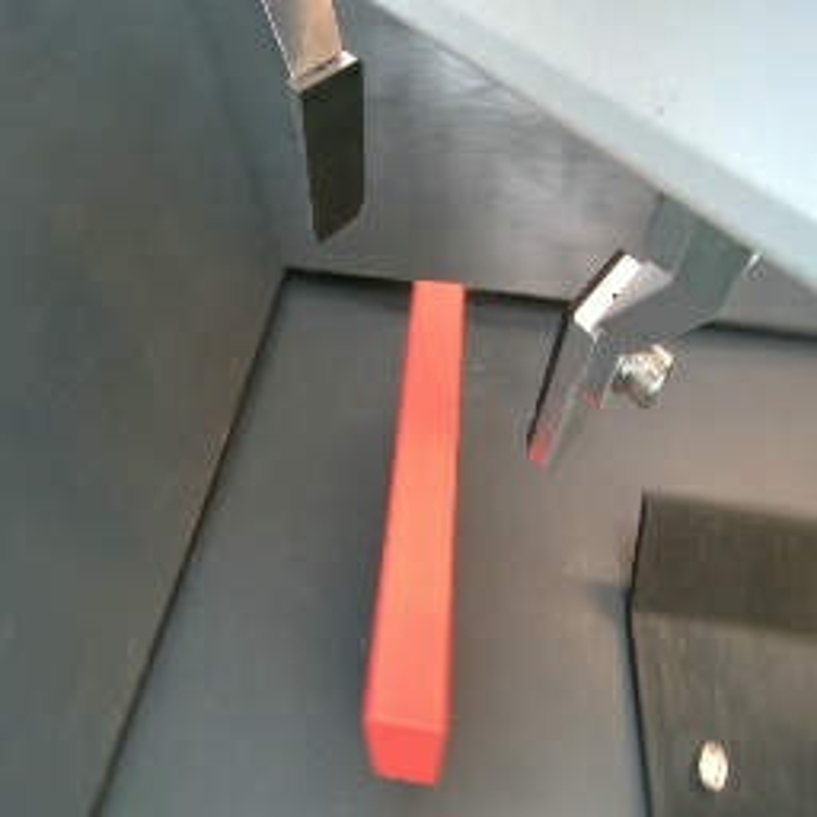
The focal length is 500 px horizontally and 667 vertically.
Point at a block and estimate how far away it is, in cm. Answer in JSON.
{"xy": [406, 710], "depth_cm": 14.9}
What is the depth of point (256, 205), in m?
0.324
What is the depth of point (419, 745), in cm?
15.8
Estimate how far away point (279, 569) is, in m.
0.238
